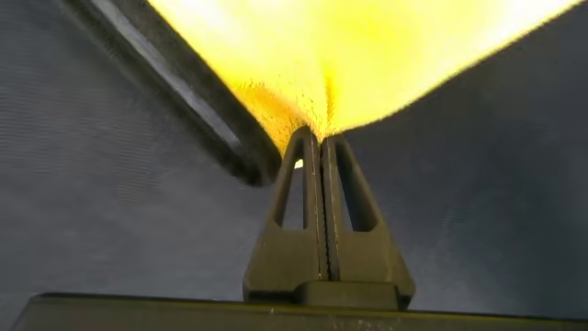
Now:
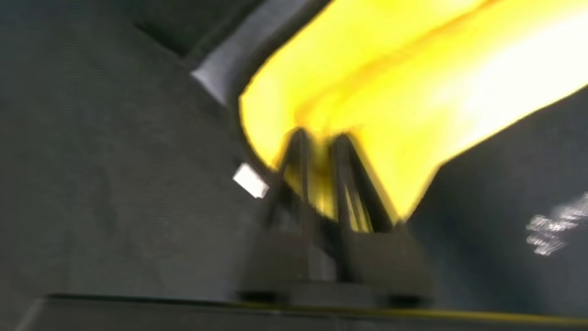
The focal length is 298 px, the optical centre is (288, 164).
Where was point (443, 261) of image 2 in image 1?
[464, 176]
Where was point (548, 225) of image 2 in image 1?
out of view
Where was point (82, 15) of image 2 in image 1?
out of view
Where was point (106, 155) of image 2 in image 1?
out of view
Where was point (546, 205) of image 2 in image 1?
out of view
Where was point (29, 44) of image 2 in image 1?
out of view
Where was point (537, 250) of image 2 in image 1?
out of view
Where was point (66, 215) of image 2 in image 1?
out of view
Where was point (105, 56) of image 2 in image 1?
out of view
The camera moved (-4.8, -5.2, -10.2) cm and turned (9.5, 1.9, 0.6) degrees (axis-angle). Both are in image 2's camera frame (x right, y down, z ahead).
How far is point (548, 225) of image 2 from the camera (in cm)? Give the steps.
In image 1: out of view, so can't triangulate
Estimated depth: about 23.7 cm
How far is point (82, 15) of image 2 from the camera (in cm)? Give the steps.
In image 1: out of view, so can't triangulate
Estimated depth: about 17.0 cm
